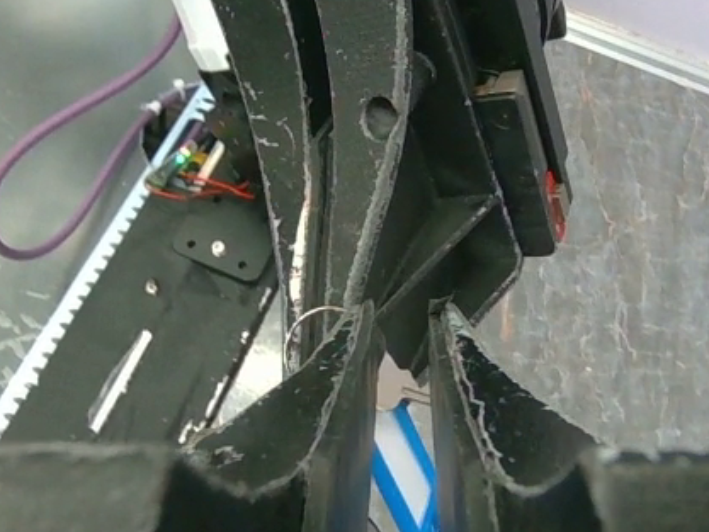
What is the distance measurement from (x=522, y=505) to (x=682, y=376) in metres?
0.542

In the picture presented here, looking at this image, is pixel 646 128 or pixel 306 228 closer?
pixel 306 228

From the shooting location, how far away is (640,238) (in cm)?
57.0

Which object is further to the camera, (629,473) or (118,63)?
(118,63)

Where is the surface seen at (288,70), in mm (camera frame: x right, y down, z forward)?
(-14, -43, 162)

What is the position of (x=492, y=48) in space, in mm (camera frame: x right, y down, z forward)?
(34, -53, 174)

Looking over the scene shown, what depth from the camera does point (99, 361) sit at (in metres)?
0.507

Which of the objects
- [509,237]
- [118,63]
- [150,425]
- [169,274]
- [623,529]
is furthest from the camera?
[118,63]

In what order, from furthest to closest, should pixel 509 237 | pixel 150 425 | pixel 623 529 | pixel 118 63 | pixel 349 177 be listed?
pixel 118 63 → pixel 150 425 → pixel 509 237 → pixel 349 177 → pixel 623 529

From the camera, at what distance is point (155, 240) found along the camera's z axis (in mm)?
540

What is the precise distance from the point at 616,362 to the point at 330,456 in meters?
0.495

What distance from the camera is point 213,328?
521 mm

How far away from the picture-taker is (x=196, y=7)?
1.370 feet

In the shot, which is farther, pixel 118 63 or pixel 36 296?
pixel 118 63

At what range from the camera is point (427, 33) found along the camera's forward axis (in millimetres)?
158

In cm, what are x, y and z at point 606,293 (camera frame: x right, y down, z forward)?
(19.3, 2.1, 55.0)

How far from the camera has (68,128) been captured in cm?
57.5

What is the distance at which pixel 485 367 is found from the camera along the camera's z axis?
10.7 centimetres

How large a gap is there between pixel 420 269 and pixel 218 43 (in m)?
0.295

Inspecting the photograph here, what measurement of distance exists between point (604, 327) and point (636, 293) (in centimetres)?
4.1

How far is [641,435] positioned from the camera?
0.510 m

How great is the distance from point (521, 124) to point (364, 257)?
52mm

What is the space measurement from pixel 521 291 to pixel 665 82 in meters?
0.253
